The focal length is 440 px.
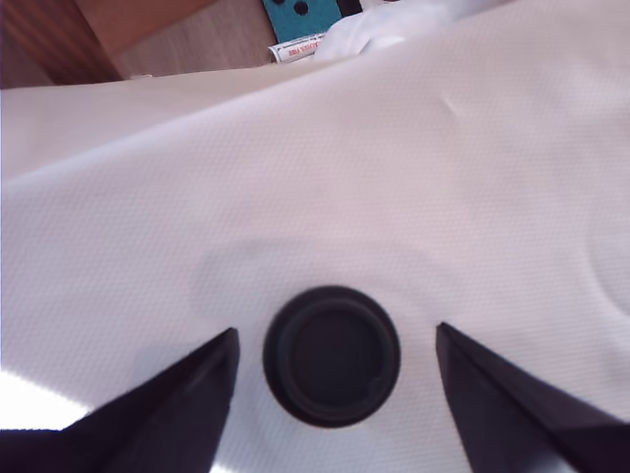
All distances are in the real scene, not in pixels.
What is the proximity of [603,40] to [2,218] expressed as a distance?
8.95 inches

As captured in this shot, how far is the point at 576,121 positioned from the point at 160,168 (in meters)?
0.16

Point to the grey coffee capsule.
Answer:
[333, 355]

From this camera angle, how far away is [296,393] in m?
0.12

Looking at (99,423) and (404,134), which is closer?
(99,423)

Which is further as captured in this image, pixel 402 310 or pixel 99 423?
pixel 402 310

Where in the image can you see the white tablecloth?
(394,149)

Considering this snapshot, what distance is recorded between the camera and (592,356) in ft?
0.55

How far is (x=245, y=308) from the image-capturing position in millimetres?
153

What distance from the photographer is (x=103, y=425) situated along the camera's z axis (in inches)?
3.19

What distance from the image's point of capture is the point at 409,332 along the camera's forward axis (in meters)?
0.16

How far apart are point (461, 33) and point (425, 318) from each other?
0.357ft

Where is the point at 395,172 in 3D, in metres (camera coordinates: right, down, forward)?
(0.028, -0.023, 0.163)

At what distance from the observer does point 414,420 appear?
15.9 cm

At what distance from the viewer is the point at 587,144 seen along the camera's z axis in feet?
0.57

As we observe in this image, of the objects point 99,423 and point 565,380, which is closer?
point 99,423

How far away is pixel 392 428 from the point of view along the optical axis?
157 millimetres

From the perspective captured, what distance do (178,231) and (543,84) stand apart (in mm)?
148

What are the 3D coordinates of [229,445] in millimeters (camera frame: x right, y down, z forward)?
(-29, 70, 149)
